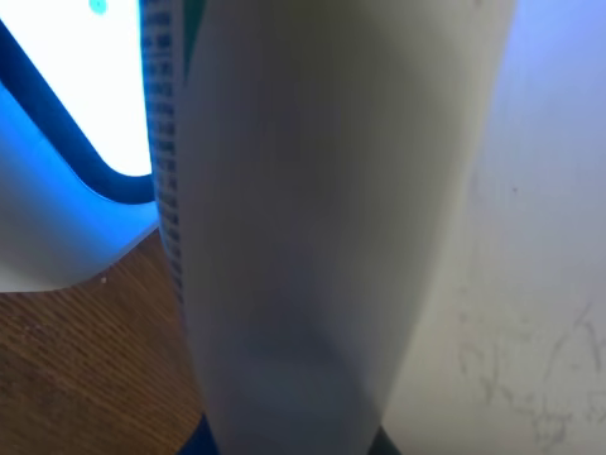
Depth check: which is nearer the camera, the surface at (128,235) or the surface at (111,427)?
Pretty sure it's the surface at (128,235).
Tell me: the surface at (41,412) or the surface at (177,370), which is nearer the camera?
The closer one is the surface at (41,412).
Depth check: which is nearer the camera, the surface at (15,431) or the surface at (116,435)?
The surface at (15,431) is closest.
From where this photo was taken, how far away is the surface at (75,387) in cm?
Around 15.7 cm.
